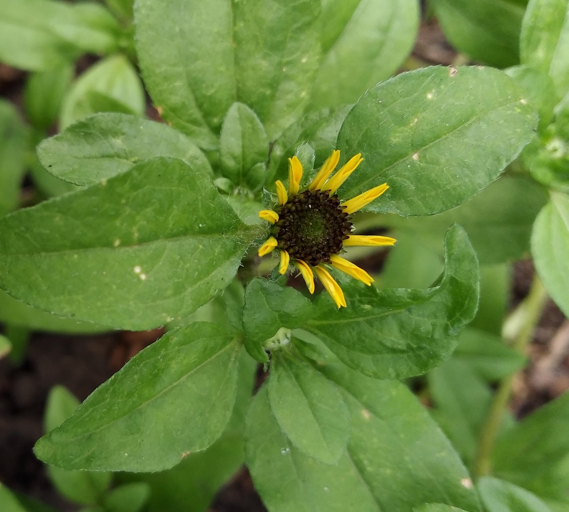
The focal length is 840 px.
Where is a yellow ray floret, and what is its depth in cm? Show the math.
Position in the image: (368, 240)
Opposite edges: (343, 241), (397, 240)
Span in the image = √((397 - 343)² + (241 - 240)²) = 54 px
Actual span ≈ 1.0 cm
Distance from the camera = focal length × actual span / span in the image = 840 × 1.0 / 54 = 15.6 cm
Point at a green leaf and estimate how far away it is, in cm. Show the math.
Position in the image: (153, 405)
Opposite edges: (58, 465), (239, 347)
Span in the image = √((239 - 58)² + (465 - 347)²) = 216 px
Actual span ≈ 4.1 cm
Distance from the camera = focal length × actual span / span in the image = 840 × 4.1 / 216 = 15.9 cm
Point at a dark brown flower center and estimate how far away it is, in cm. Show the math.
Position in the image: (312, 227)
Opposite edges: (278, 246), (341, 209)
Span in the image = √((341 - 278)² + (246 - 209)²) = 73 px
Actual span ≈ 1.5 cm
Distance from the camera = focal length × actual span / span in the image = 840 × 1.5 / 73 = 17.3 cm
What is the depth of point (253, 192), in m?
0.186
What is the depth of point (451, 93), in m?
0.167
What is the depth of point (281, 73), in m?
0.184
